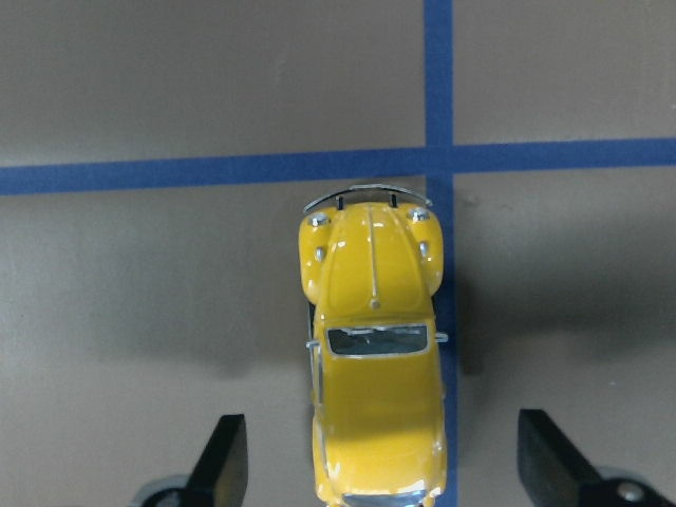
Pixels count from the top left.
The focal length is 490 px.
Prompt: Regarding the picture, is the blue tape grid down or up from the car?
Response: up

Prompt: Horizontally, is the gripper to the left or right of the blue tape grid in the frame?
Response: left

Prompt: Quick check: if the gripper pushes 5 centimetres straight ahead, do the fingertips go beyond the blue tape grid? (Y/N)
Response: Y

